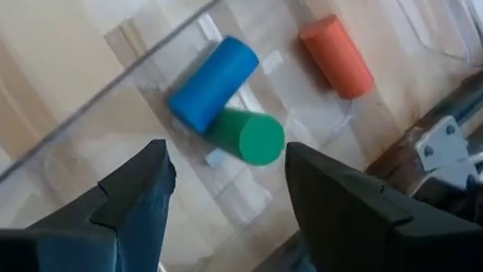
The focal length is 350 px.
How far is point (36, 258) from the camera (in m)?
0.036
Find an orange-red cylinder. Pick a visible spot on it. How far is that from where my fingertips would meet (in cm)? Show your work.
Where the fingertips would meet: at (235, 154), depth: about 10.9 cm
Orange-red cylinder: at (336, 57), depth: about 25.8 cm
Forward = object depth - fingertip depth = 25.8 - 10.9 = 14.9 cm
Right of the fingertips: about 8.9 cm
Down from the fingertips: about -4.5 cm
Total distance = sqrt(forward^2 + right^2 + down^2) = sqrt(14.9^2 + 8.9^2 + (-4.5)^2) = 17.9 cm
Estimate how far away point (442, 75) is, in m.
0.335
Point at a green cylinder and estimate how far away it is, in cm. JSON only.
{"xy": [247, 137], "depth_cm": 19.6}
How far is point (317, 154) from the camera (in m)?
0.094
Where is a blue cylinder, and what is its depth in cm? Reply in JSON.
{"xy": [211, 83], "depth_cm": 22.5}
